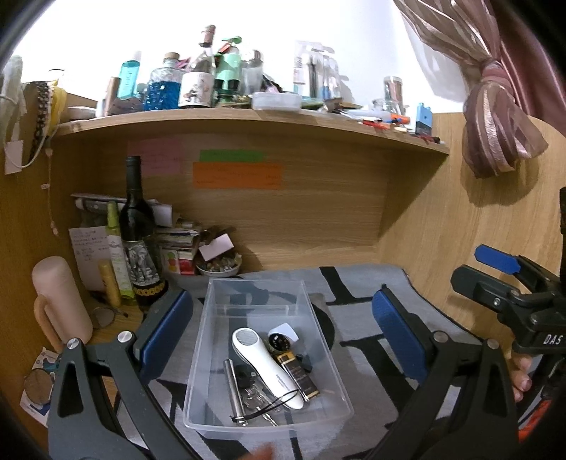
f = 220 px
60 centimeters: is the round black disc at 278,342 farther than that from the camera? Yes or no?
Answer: No
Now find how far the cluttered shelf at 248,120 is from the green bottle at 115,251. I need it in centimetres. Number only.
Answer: 33.0
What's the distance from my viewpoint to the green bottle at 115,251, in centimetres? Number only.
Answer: 31.7
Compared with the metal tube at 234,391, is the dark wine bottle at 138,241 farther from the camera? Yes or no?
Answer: Yes
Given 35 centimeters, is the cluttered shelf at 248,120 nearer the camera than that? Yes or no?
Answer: Yes
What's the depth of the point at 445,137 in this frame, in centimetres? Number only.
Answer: 34.6
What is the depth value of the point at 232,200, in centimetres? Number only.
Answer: 50.9
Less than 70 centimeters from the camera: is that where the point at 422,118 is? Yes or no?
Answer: Yes
